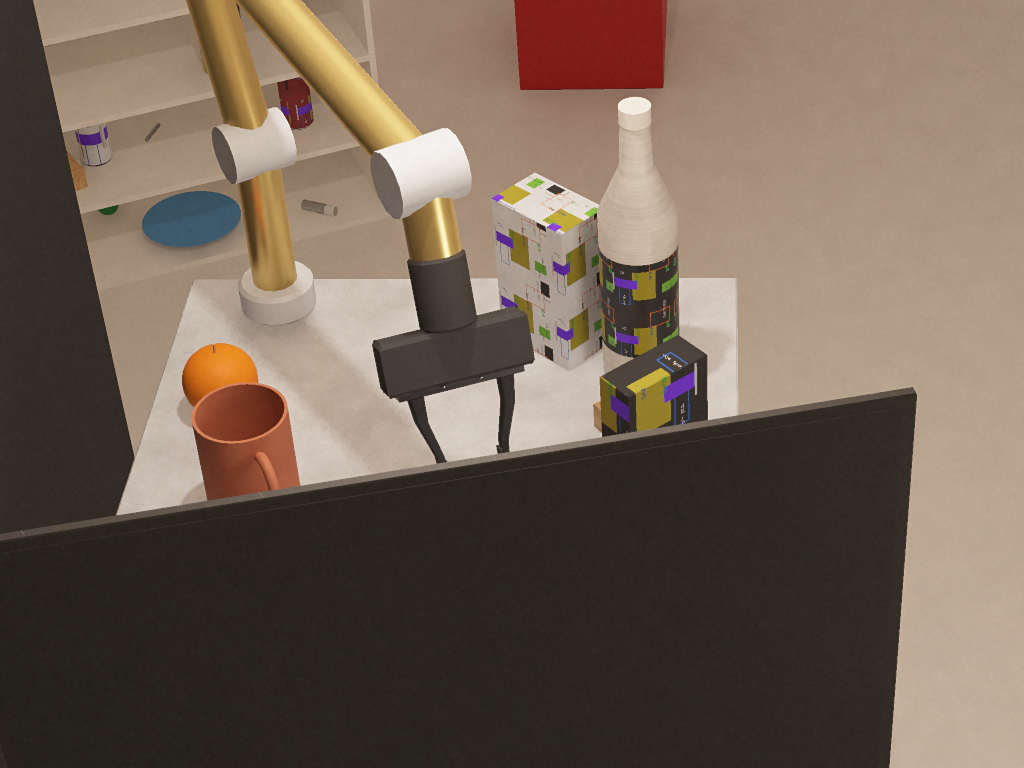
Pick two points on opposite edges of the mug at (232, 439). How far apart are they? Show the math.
Physical size ~ 8.6 cm
Edges: (196, 445), (291, 430)
Size in pixels = sqrt((291 - 196)**2 + (445 - 430)**2) = 96 px
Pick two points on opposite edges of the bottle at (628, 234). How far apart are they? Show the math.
Physical size ~ 7.4 cm
Edges: (598, 235), (677, 234)
Size in pixels = sqrt((677 - 598)**2 + (235 - 234)**2) = 79 px
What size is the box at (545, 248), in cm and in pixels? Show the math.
Physical size ~ 18.3 cm
Edges: (544, 177), (549, 359)
Size in pixels = sqrt((549 - 544)**2 + (359 - 177)**2) = 182 px
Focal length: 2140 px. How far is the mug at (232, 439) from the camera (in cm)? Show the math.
Depth = focal length * physical size / size in pixels = 2140 * 8.6 / 96 = 191.7 cm
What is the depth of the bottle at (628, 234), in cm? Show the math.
Depth = focal length * physical size / size in pixels = 2140 * 7.4 / 79 = 200.5 cm
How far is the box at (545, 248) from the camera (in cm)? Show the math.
Depth = focal length * physical size / size in pixels = 2140 * 18.3 / 182 = 215.2 cm
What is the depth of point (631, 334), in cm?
206.3
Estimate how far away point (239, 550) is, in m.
1.320
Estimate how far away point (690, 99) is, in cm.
400.9
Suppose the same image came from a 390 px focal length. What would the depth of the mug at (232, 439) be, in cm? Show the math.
Depth = focal length * physical size / size in pixels = 390 * 8.6 / 96 = 34.9 cm
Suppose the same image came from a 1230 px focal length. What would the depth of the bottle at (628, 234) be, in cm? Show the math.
Depth = focal length * physical size / size in pixels = 1230 * 7.4 / 79 = 115.2 cm
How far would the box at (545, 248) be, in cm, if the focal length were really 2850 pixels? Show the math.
Depth = focal length * physical size / size in pixels = 2850 * 18.3 / 182 = 286.6 cm
